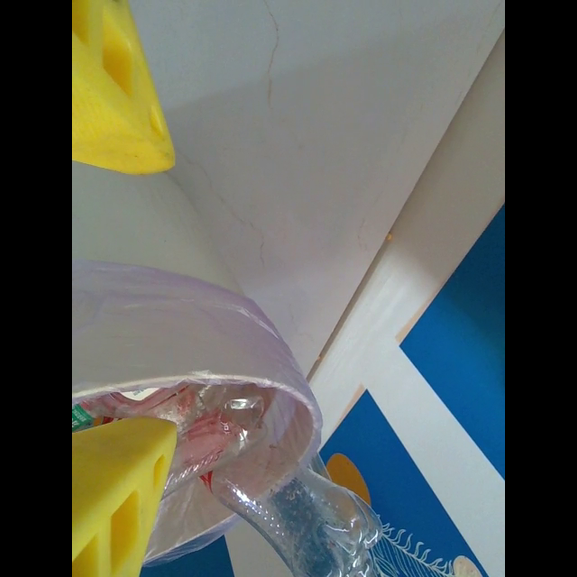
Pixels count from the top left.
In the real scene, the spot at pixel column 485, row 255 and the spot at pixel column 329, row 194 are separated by 0.234 m, point to point.
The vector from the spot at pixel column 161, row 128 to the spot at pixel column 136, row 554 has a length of 0.091 m.
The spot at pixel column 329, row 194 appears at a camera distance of 0.503 m.
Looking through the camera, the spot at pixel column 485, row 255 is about 0.491 m away.
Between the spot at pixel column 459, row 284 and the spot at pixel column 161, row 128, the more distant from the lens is the spot at pixel column 459, row 284.
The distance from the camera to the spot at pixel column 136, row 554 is 0.068 m.
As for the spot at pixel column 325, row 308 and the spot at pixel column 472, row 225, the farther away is the spot at pixel column 325, row 308.
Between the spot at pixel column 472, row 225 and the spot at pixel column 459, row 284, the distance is 0.087 m.
